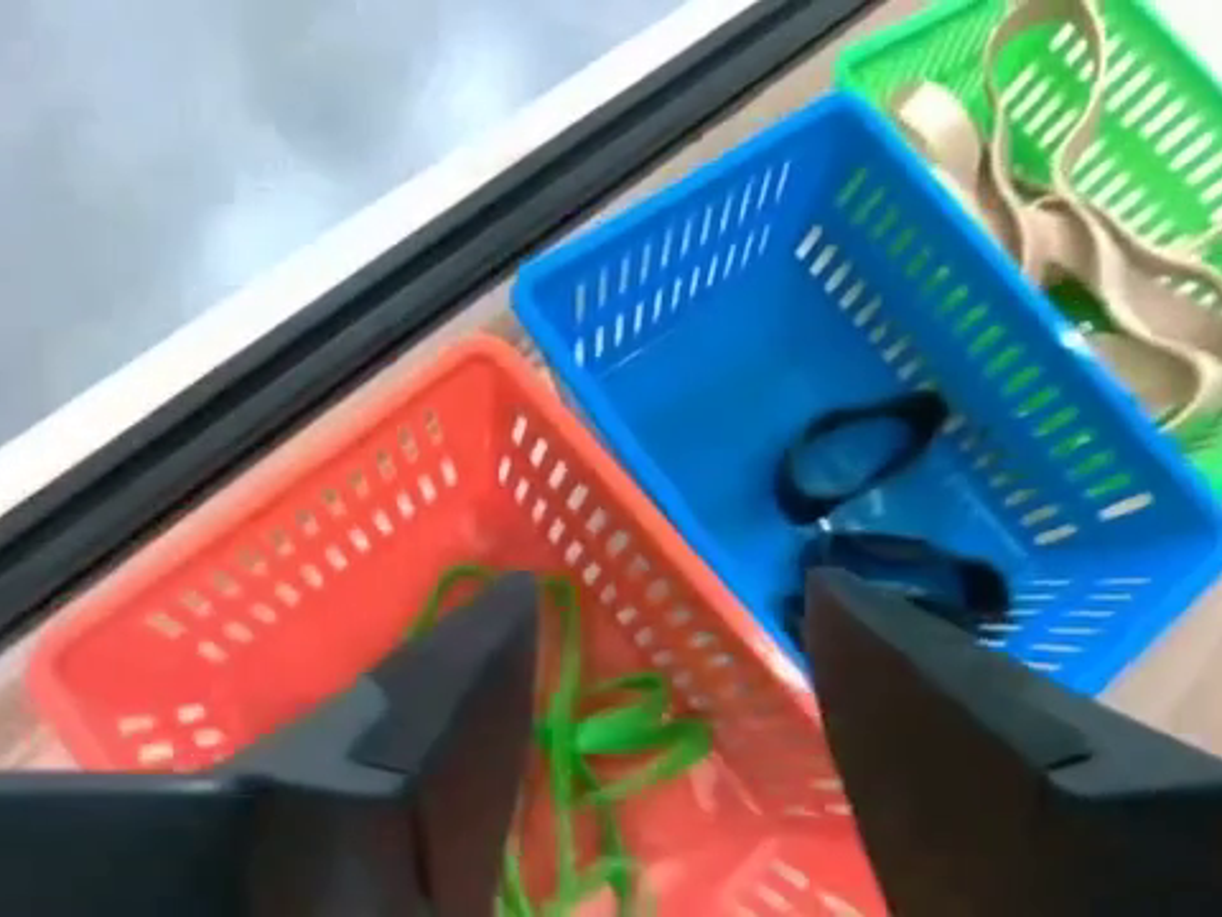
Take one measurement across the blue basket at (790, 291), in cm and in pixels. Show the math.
Real size ~ 14.9 cm
Edge pixels: (663, 195), (1104, 682)
Size in the image = sqrt((1104 - 663)**2 + (682 - 195)**2) = 657 px
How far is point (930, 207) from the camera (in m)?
0.211
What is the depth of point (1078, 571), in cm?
22.4
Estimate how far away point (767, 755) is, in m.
0.192
